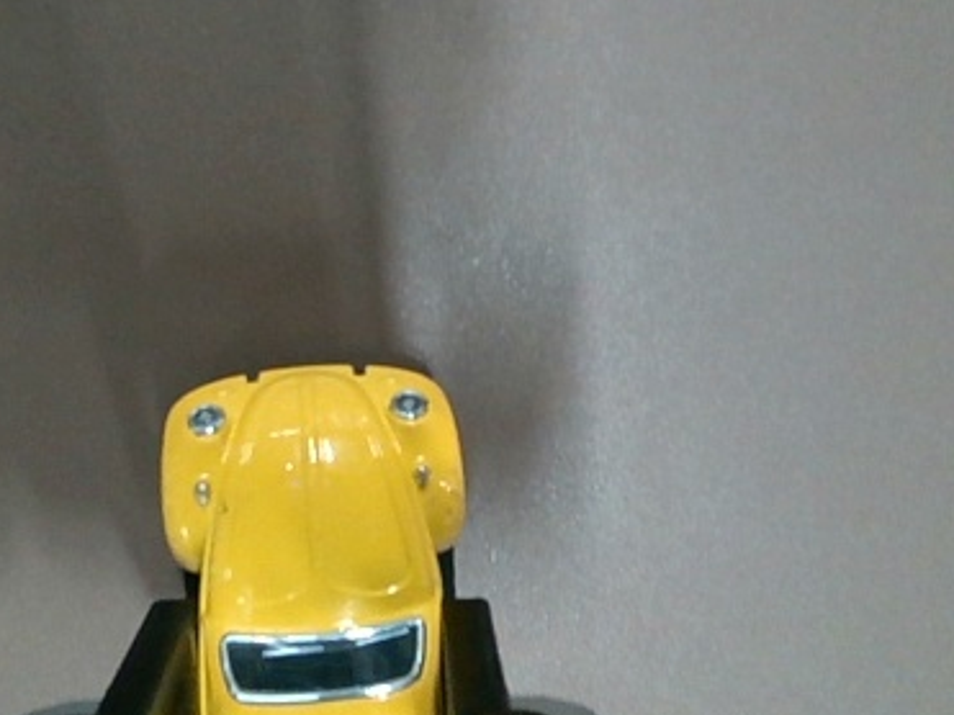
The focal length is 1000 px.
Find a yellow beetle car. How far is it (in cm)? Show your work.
Position in the image: (315, 492)
Endpoints: (199, 631), (441, 631)
Span in the image = 441 - 199 = 242 px
Real span ≈ 3.3 cm
Depth = focal length · real span / span in the image = 1000 · 3.3 / 242 = 13.6 cm
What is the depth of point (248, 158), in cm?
15.5
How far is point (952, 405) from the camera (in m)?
0.170
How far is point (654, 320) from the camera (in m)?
0.164
